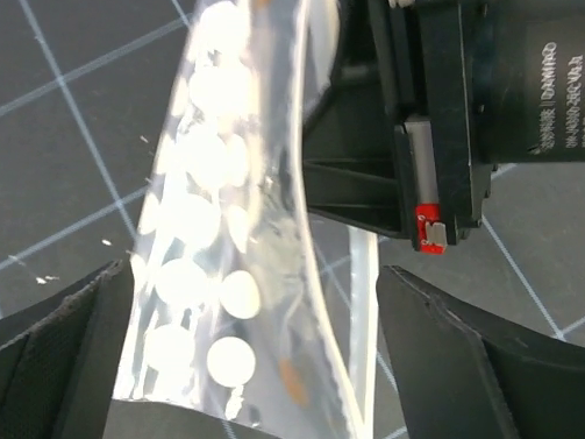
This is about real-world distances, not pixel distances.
d(the spot at x=476, y=185, the spot at x=325, y=155) - 6.1cm
the spot at x=536, y=380 camera range - 6.8cm
estimated depth of the spot at x=7, y=408 - 7.3cm
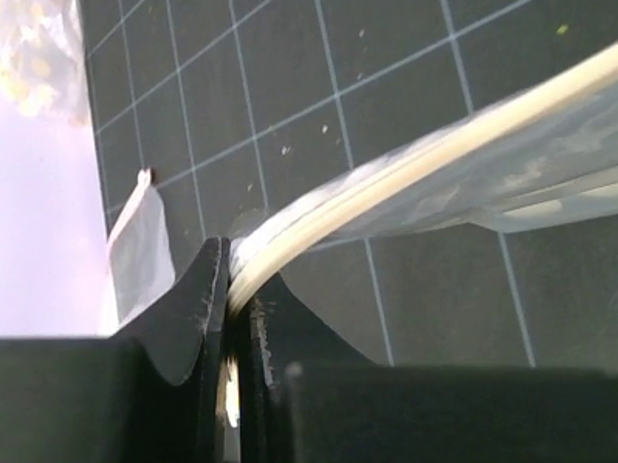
d(the spot at x=113, y=299, the spot at x=208, y=76) - 33.3cm
the spot at x=451, y=250 camera range - 39.8cm
estimated depth of the spot at x=525, y=240 - 36.2cm
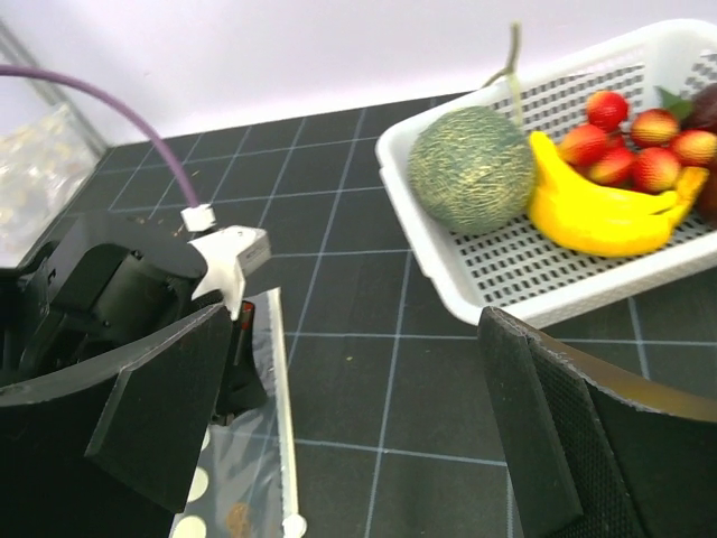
d(the spot at x=368, y=289, the spot at x=297, y=118) - 39.0cm
the spot at x=368, y=289 camera range - 47.1cm
estimated depth of the spot at x=61, y=470 - 7.0cm
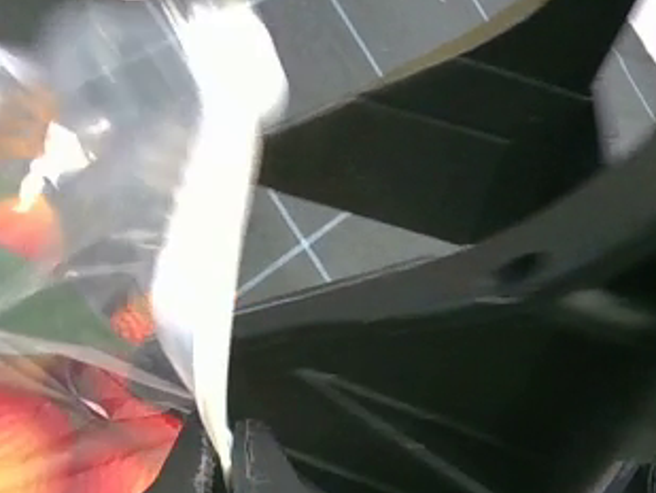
d(the spot at x=618, y=321, the spot at x=378, y=400) - 4.4cm
the spot at x=512, y=381 camera range - 14.7cm
estimated depth of the spot at x=618, y=321 - 14.0cm
